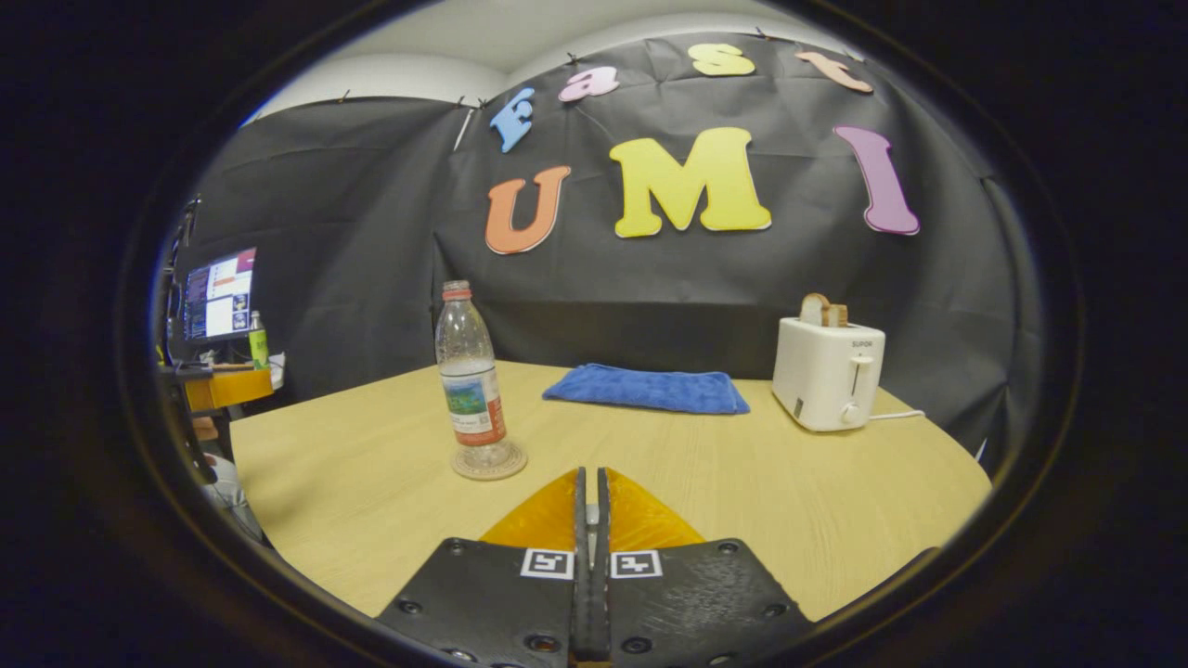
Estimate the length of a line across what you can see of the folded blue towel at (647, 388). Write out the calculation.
True size ≈ 35.5 cm
Opposite edges: (555, 383), (741, 395)
Apparent size = √((741 - 555)² + (395 - 383)²) = 186 px
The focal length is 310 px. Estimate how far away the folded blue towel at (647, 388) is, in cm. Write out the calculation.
Depth = focal length · true size / apparent size = 310 · 35.5 / 186 = 59.2 cm
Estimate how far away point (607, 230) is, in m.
0.715
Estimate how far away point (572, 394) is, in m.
0.556
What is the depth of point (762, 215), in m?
0.493
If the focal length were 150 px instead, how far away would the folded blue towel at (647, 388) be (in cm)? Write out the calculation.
Depth = focal length · true size / apparent size = 150 · 35.5 / 186 = 28.6 cm
